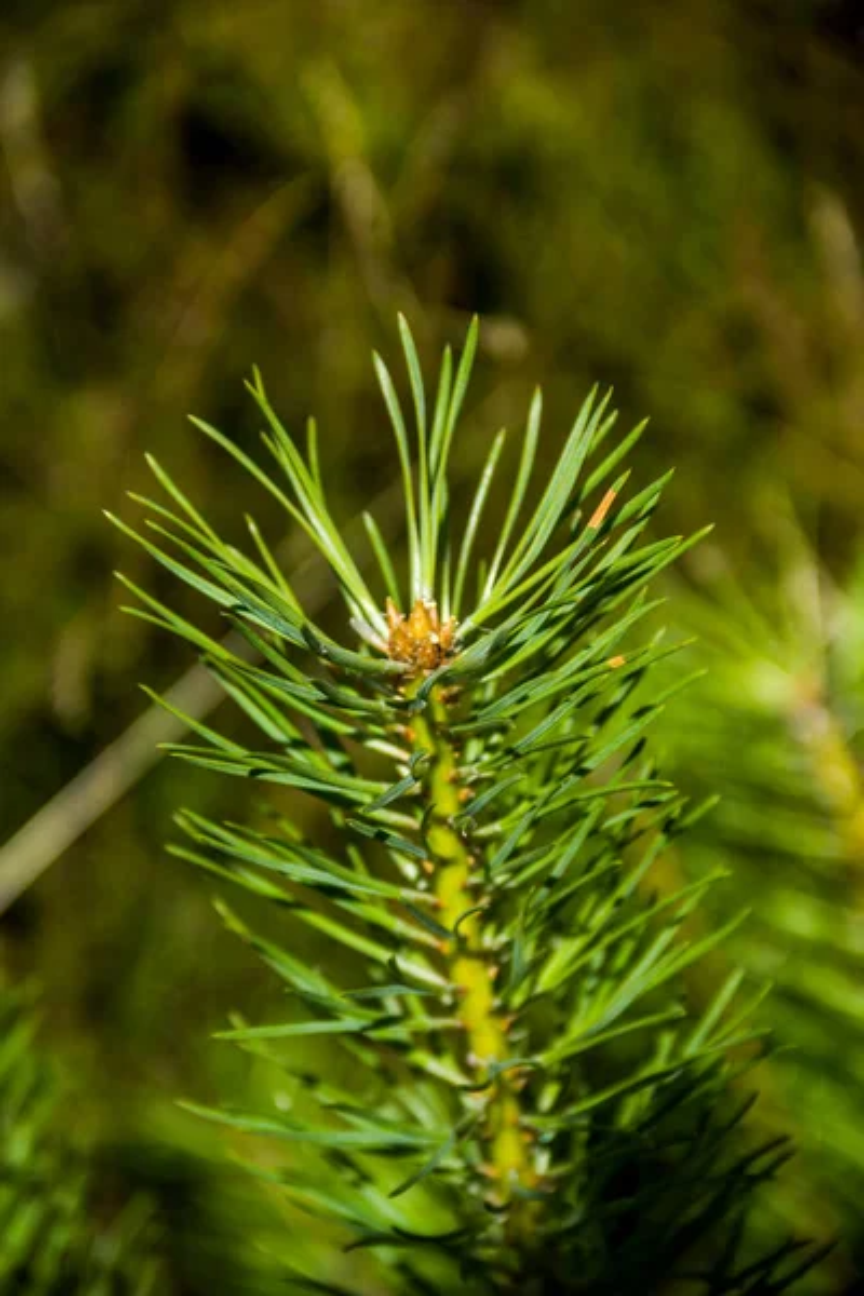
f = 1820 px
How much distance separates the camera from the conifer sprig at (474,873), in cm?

Approximately 32.5 cm.

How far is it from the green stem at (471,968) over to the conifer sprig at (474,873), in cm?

Somewhere around 1.7 cm.

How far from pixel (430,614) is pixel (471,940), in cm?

~5.9 cm

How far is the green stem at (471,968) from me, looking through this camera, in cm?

Roughly 32.7 cm from the viewpoint.

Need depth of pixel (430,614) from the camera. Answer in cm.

31.9 cm from the camera.

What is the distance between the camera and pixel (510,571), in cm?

31.0 cm, roughly.

